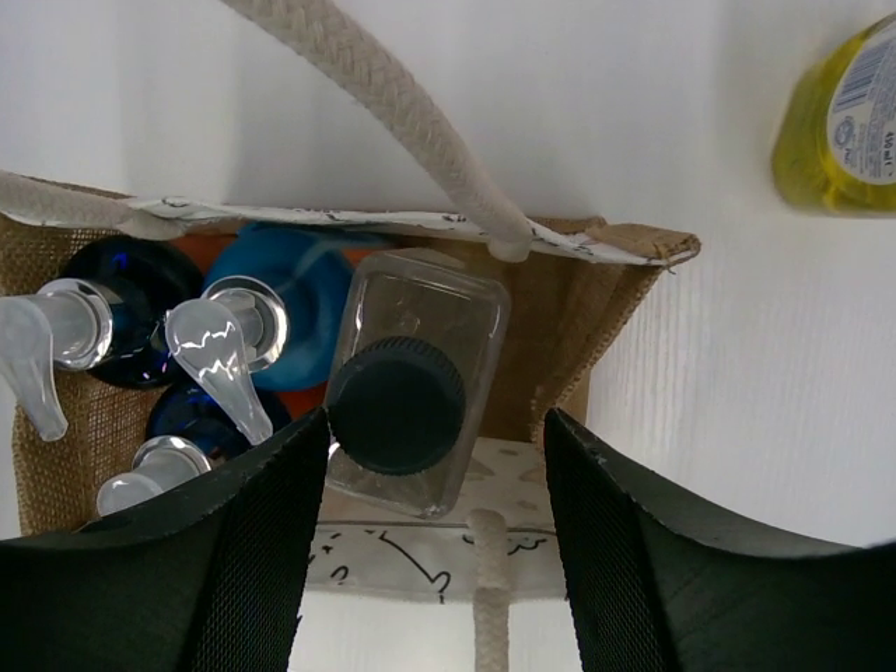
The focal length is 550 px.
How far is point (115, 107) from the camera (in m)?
0.31
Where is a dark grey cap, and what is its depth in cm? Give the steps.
Position in the image: (403, 399)
Edge pixels: (349, 457), (448, 358)
Size in the image = sqrt((448 - 349)^2 + (457 - 358)^2) = 140 px
Actual size ≈ 3.6 cm
Distance = focal length * actual size / size in the image = 550 * 3.6 / 140 = 14.1 cm
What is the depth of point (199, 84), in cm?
30.6
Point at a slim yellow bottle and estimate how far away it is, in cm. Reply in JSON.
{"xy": [847, 126], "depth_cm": 22.8}
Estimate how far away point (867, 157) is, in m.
0.22
